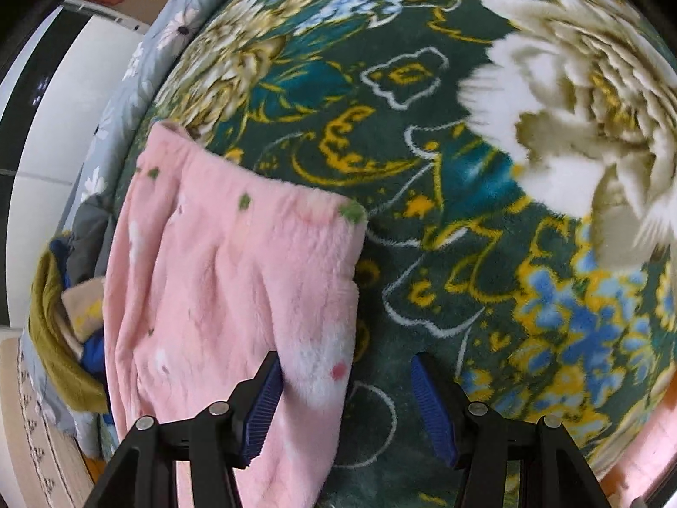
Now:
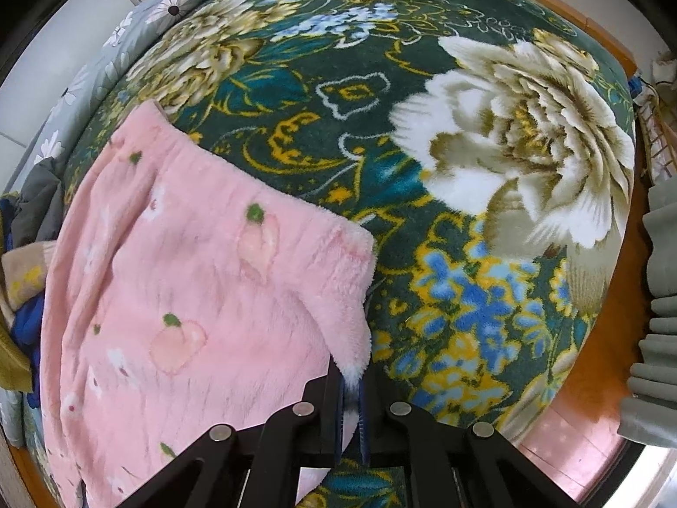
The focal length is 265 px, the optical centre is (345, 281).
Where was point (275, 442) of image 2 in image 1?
on the gripper
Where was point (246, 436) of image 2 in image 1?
on the gripper
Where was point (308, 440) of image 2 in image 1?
on the gripper
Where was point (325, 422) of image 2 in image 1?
on the gripper
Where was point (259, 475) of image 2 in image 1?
on the gripper
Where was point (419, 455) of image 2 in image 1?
on the gripper
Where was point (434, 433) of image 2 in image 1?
on the gripper
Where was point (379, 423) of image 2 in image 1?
on the gripper
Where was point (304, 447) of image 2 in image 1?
on the gripper
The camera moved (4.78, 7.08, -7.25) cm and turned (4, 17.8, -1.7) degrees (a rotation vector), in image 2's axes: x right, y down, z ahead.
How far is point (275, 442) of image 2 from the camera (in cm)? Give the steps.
Match in image 1: it moves with the camera, so can't triangulate
Depth ≈ 6.3 cm
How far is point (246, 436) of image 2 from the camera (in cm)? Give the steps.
Match in image 1: it moves with the camera, so can't triangulate
Depth ≈ 6.9 cm
